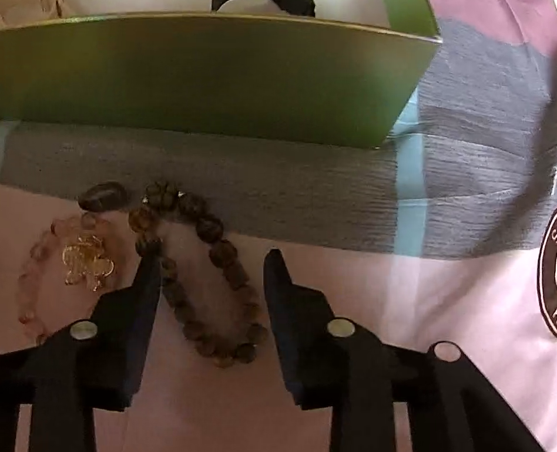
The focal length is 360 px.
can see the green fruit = false
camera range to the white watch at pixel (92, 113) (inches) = not in frame
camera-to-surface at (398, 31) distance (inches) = 3.7
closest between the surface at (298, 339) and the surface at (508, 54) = surface at (298, 339)
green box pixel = (160, 69)
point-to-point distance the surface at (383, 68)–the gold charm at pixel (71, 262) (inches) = 5.7
